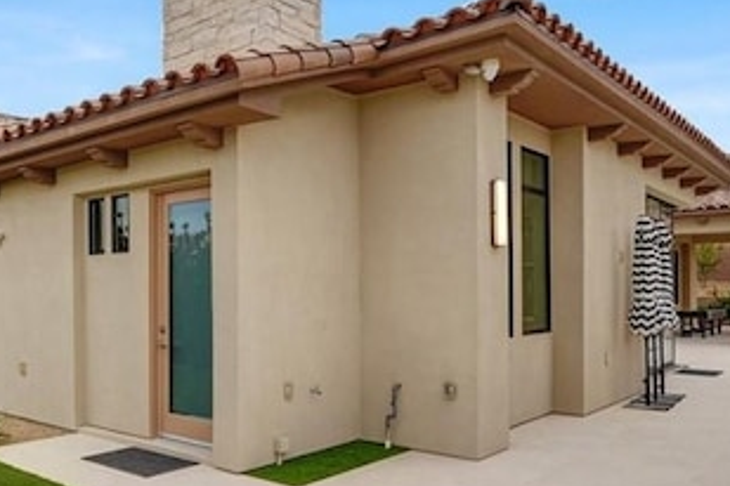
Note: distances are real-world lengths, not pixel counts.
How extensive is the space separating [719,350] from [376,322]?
15263 mm

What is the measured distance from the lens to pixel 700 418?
1021cm

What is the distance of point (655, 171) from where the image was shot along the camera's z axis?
44.9 feet

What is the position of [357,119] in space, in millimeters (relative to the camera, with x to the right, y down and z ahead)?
(-137, -1402, 8309)

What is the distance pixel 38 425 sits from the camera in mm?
8534

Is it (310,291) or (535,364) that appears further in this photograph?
(535,364)

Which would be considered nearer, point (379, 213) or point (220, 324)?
point (220, 324)

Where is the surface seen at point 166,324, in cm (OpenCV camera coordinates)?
(-225, 92, 768)

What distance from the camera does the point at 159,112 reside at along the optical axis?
6.63 metres

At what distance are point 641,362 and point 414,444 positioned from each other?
20.8ft

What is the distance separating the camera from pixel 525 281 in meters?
9.63

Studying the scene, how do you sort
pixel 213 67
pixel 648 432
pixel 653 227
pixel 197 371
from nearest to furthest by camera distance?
1. pixel 213 67
2. pixel 197 371
3. pixel 648 432
4. pixel 653 227

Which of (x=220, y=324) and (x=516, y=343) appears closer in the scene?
(x=220, y=324)

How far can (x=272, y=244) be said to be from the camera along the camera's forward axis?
7.04 m

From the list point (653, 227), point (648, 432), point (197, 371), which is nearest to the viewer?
point (197, 371)

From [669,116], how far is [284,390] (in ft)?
23.2

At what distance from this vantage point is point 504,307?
8.03 meters

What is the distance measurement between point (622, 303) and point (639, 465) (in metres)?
4.60

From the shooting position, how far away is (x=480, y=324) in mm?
7468

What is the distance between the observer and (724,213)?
2189 cm

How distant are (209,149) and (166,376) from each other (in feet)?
8.79

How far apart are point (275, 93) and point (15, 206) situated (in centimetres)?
497

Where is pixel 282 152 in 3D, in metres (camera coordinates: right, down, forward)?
(-0.87, -0.92, 7.24)
